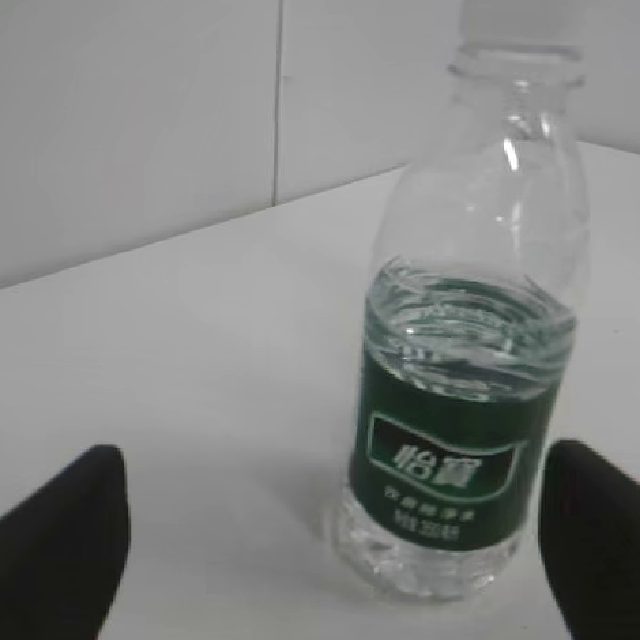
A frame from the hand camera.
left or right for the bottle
right

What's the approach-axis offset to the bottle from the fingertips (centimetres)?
~5.7 centimetres

